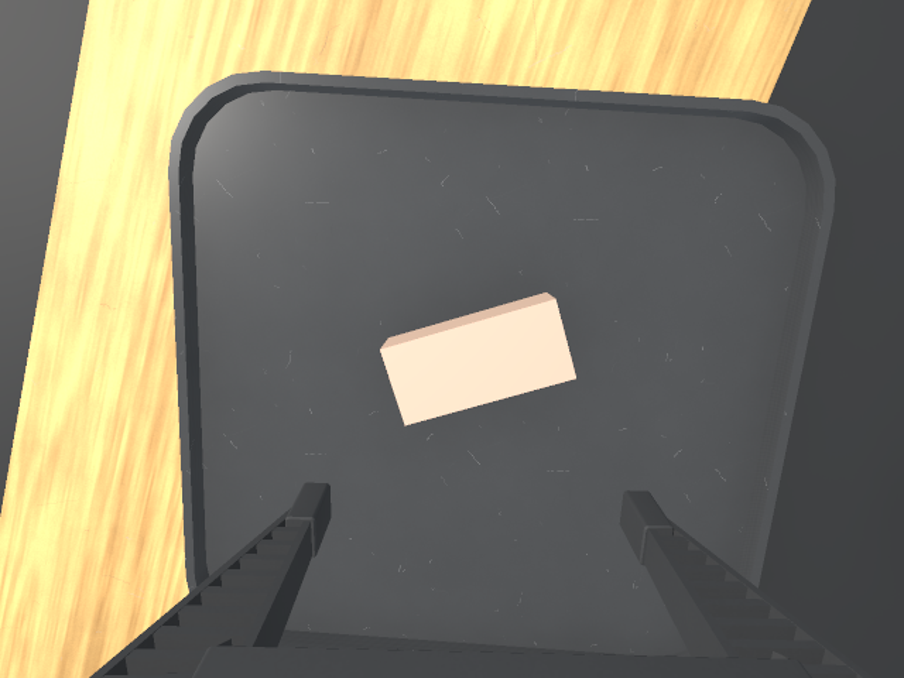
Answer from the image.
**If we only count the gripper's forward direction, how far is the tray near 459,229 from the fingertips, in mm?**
70 mm

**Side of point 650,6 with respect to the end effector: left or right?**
right

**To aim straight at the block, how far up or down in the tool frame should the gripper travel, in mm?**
up: 35 mm

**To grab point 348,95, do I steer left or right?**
left

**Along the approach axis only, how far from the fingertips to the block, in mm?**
44 mm

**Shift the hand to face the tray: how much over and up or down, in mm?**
left: 5 mm and up: 82 mm

